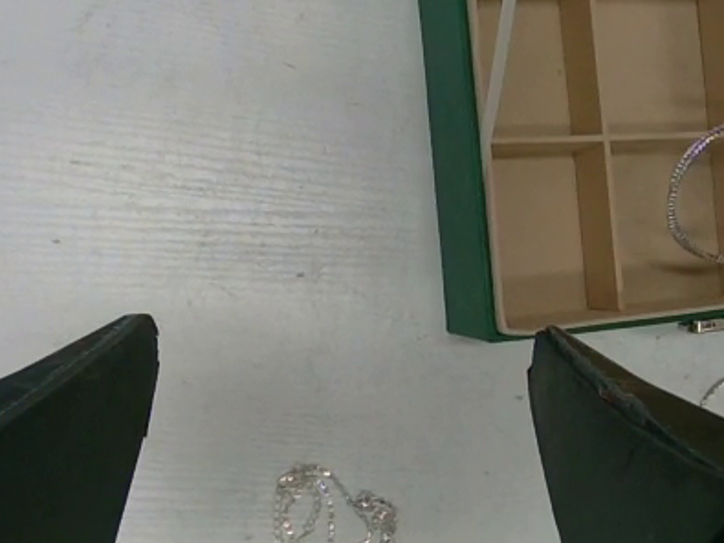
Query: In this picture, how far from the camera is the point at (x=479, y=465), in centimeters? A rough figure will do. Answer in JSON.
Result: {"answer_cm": 36}
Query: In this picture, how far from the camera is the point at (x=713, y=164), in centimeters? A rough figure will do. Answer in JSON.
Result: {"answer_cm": 37}
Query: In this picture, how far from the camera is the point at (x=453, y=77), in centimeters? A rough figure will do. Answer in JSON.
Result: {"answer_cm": 31}
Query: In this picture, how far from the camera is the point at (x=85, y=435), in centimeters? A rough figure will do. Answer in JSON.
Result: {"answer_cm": 11}
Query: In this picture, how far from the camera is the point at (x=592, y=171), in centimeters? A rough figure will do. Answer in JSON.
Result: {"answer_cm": 34}
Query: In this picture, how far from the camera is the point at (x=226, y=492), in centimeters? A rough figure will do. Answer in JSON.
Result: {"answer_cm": 33}
